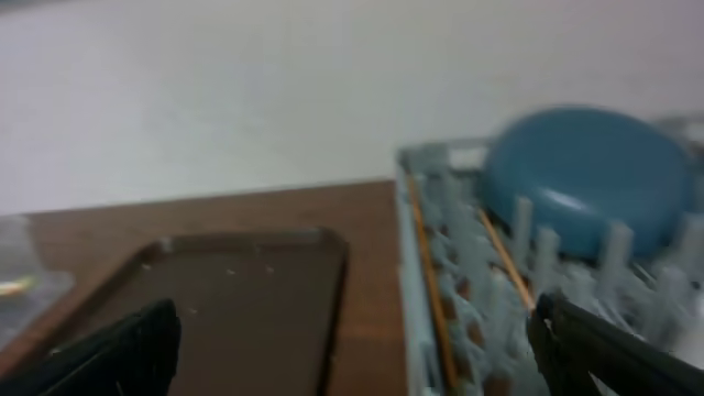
jaw tips to the blue bowl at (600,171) forward along the gripper's pointing direction - 0.239 metres
lateral correction for the blue bowl - Right by 0.232 metres
